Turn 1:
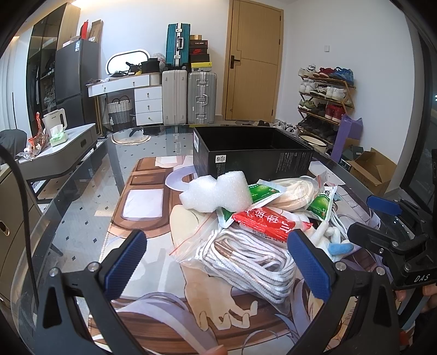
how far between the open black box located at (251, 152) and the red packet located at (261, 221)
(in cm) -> Going straight from the open black box located at (251, 152) to the red packet located at (261, 221) covers 9.8 cm.
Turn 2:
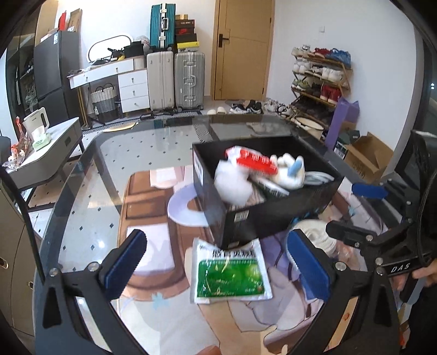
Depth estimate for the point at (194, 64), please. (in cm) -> The point at (194, 64) lies at roughly 150.6 cm from the camera.
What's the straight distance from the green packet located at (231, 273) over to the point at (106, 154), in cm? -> The actual distance between the green packet located at (231, 273) and the point at (106, 154) is close to 37.0 cm.
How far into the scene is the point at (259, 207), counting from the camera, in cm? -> The point at (259, 207) is at a depth of 14.1 cm.
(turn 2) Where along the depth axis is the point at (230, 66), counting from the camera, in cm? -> The camera is separated from the point at (230, 66) by 203.0 cm.
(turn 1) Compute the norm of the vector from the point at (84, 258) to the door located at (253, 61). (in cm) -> distance from the point at (84, 258) to the door located at (253, 61) is roughly 281.2 cm
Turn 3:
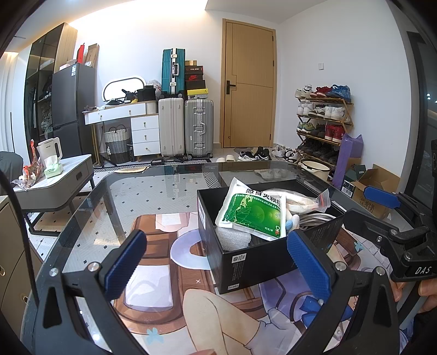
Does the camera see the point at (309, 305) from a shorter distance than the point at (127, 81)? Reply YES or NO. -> YES
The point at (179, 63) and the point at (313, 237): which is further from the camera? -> Between the point at (179, 63) and the point at (313, 237), the object deeper in the scene is the point at (179, 63).
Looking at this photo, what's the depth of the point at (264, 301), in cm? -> Looking through the camera, the point at (264, 301) is about 14.5 cm away.
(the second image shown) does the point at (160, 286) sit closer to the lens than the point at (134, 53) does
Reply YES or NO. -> YES
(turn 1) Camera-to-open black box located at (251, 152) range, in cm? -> The depth of the open black box located at (251, 152) is 20.8 cm.
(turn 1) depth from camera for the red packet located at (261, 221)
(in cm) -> The z-distance from the camera to the red packet located at (261, 221) is 14.3 cm.
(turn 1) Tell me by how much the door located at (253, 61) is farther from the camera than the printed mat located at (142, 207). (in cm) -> The depth offset of the door located at (253, 61) relative to the printed mat located at (142, 207) is 183.1 cm.
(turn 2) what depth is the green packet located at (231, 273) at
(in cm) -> The distance from the camera to the green packet located at (231, 273) comes out to 14.8 cm.
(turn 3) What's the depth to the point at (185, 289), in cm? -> The distance from the camera to the point at (185, 289) comes out to 16.0 cm.
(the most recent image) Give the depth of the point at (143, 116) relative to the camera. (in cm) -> Relative to the camera, the point at (143, 116) sits at a depth of 172.2 cm.
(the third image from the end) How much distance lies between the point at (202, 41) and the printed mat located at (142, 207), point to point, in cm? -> The point at (202, 41) and the printed mat located at (142, 207) are 225.9 cm apart.
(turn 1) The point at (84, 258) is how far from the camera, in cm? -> The distance from the camera to the point at (84, 258) comes out to 13.2 cm.
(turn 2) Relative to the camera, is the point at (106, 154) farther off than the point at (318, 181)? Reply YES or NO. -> YES
